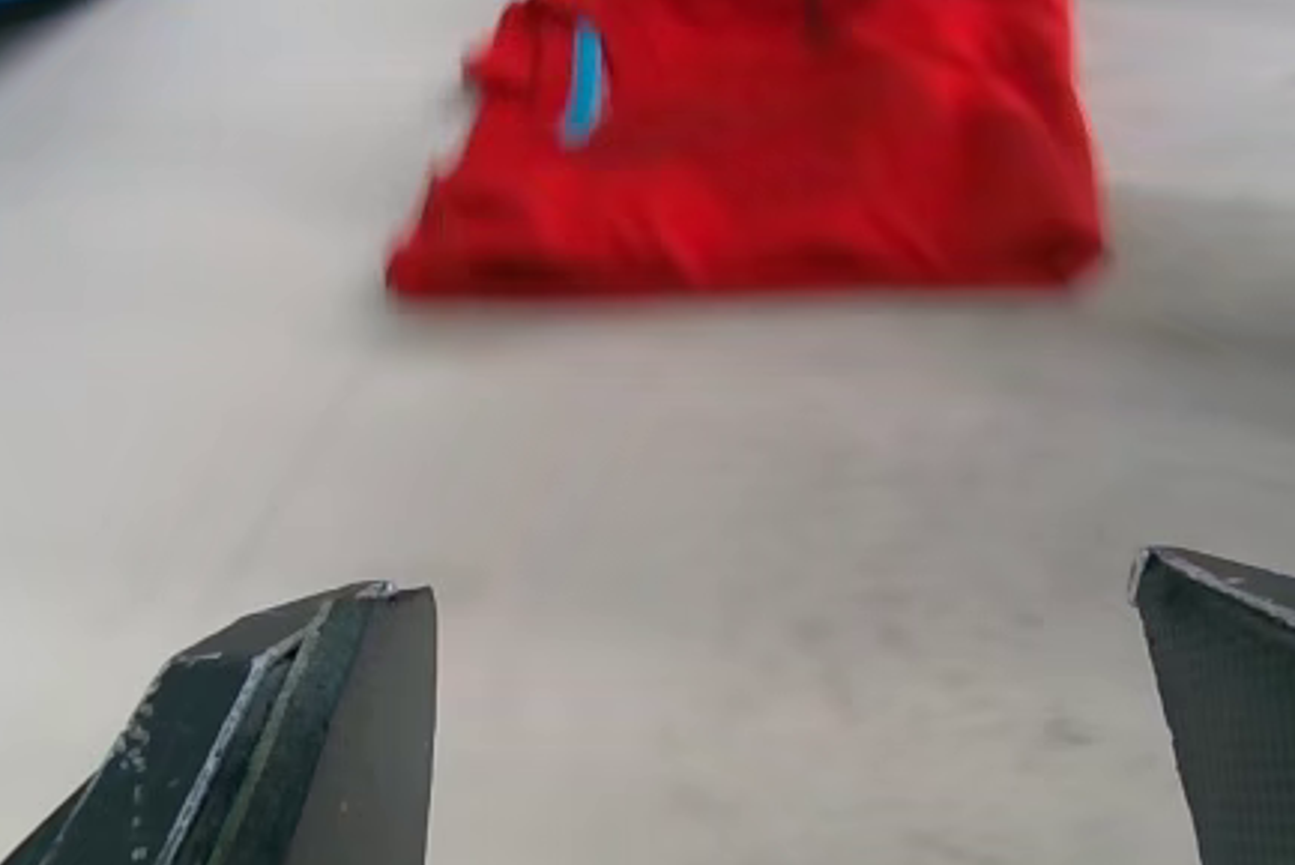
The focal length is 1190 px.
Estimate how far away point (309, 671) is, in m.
0.073
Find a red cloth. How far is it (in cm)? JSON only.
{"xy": [889, 142], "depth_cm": 37.1}
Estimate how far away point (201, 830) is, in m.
0.062
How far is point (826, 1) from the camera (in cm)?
43.1
